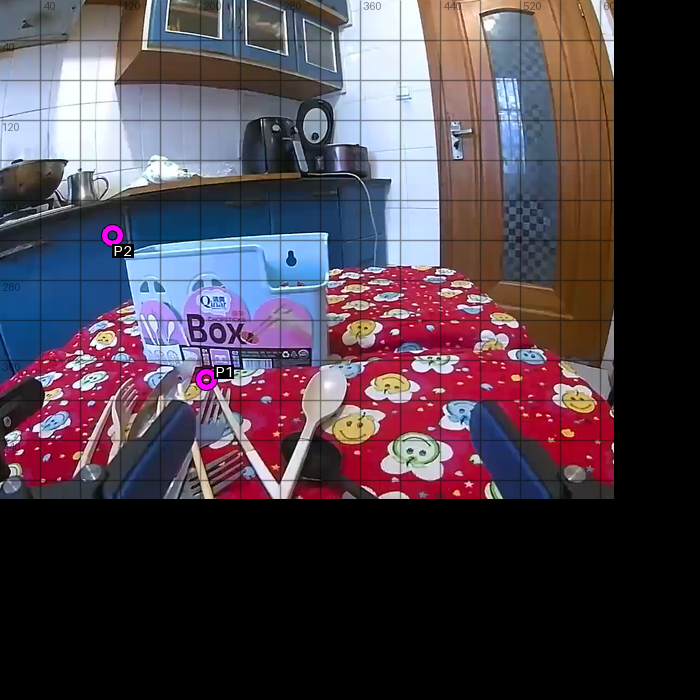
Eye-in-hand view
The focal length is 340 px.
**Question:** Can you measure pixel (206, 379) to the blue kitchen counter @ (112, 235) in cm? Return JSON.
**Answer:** {"estimate_cm": 60.1}

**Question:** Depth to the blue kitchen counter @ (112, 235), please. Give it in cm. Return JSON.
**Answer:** {"estimate_cm": 69.8}

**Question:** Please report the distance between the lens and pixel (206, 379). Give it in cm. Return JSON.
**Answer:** {"estimate_cm": 25.6}

